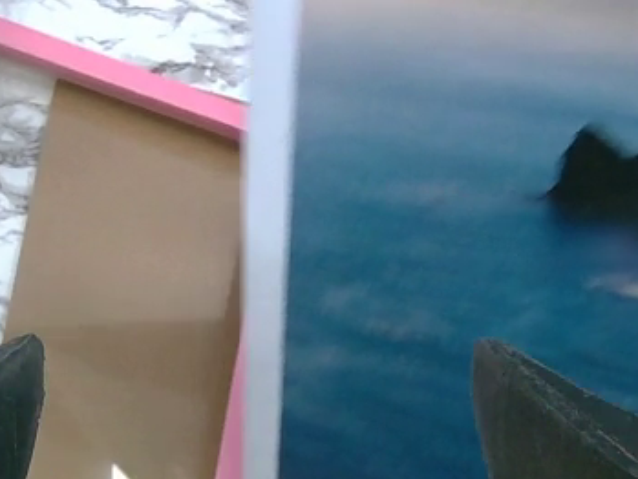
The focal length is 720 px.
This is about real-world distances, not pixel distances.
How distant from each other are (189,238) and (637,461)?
15.82 inches

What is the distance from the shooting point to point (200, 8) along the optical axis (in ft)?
1.854

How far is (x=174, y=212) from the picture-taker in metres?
0.471

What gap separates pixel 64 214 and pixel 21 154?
49mm

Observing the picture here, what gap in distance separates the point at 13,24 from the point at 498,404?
429mm

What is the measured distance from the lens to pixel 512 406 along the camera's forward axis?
0.406 feet

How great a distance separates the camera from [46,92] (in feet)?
1.546

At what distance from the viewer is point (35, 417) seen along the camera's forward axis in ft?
0.461

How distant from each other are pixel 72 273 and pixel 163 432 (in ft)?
0.359

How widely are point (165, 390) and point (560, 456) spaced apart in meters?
0.341

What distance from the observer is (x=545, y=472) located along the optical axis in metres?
0.108

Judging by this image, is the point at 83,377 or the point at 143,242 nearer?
the point at 83,377

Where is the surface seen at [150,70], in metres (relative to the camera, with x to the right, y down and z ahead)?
(-0.122, -0.122, 0.516)

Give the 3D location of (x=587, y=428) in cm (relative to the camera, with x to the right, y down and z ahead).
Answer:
(3.6, 2.5, 9.6)

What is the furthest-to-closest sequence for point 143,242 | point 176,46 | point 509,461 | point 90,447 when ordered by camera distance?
point 176,46 > point 143,242 > point 90,447 > point 509,461

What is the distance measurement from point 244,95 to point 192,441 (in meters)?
0.263

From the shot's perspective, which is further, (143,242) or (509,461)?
(143,242)

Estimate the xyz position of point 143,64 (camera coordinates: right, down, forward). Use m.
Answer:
(-0.127, -0.126, 0.516)

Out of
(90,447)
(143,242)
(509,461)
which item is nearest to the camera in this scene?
(509,461)

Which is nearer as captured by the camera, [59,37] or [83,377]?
[83,377]

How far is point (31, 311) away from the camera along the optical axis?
1.320 feet

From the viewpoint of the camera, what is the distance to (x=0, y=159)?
1.432 ft

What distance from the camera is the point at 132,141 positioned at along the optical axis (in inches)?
18.94
